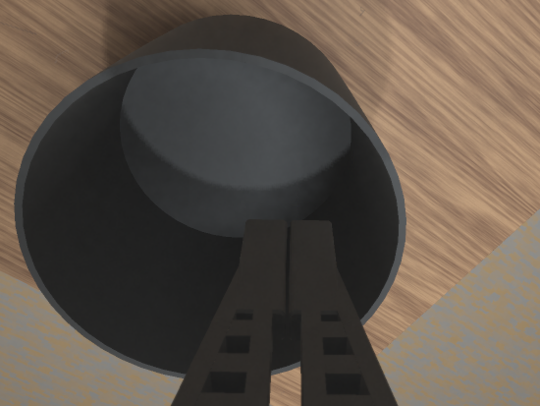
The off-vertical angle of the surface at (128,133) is 90°.
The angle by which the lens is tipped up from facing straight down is 29°.
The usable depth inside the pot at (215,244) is 3 inches.
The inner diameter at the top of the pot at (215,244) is 4 inches.
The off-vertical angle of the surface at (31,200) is 0°.
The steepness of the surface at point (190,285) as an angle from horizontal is 89°.
